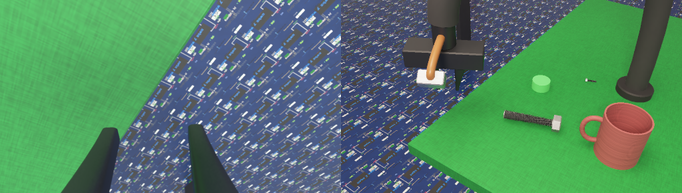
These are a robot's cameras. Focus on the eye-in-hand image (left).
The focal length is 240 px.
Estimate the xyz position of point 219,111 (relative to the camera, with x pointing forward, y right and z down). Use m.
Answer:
(1.094, 0.227, 0.070)

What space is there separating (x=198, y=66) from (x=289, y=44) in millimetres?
346

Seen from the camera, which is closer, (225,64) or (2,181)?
(2,181)

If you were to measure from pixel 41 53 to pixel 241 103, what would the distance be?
39.29 inches

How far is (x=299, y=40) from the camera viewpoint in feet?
2.897

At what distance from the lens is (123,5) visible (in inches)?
5.50

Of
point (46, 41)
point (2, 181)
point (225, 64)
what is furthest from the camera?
point (225, 64)

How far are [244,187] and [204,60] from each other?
988mm

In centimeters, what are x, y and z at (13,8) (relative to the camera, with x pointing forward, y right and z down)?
(13.9, -9.2, -5.2)

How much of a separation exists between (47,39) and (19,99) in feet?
0.200

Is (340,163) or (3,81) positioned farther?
(340,163)

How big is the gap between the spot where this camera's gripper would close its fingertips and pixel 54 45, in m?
0.096

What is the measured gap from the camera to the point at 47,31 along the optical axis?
14.8 centimetres

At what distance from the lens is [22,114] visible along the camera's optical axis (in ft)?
0.624

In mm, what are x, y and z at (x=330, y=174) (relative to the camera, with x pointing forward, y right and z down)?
(1449, 976, 480)

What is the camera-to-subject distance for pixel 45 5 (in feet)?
0.454

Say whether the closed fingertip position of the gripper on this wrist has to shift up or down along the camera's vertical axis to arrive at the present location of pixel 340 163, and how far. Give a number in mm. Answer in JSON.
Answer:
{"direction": "down", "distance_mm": 375}

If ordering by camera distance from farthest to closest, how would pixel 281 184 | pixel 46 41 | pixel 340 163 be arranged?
pixel 281 184 > pixel 340 163 > pixel 46 41

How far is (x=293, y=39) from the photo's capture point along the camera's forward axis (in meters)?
0.879

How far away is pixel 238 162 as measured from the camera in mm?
1344

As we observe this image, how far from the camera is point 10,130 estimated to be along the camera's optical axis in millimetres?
201

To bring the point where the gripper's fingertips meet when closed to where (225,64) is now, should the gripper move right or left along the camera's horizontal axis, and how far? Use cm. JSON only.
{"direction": "right", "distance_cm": 22.8}

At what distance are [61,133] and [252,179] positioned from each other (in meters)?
1.459

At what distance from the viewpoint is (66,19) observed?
0.144 metres

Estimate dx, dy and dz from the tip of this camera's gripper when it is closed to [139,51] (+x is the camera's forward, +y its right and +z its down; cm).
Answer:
(5.1, -1.3, -4.7)

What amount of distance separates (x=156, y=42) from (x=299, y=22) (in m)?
0.858

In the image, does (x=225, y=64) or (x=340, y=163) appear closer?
(x=225, y=64)
